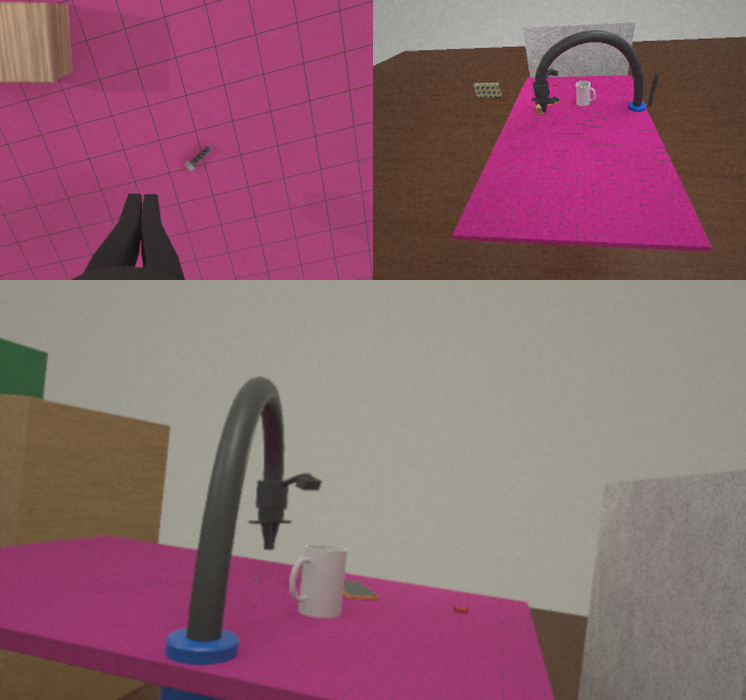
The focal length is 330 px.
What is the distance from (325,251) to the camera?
26.0cm

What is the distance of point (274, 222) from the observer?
0.249 meters

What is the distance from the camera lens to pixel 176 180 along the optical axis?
0.232 metres

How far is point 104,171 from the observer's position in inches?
8.93

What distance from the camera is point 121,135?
0.716 ft

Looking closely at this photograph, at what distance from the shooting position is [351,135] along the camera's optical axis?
0.227 meters

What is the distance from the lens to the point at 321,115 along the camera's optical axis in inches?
8.71

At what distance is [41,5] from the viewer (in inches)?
5.92

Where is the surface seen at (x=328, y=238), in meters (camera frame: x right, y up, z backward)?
(0.103, -0.071, -0.256)

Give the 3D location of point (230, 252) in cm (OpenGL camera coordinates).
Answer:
(3.2, -8.3, -25.6)

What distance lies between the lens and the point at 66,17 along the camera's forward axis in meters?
0.183
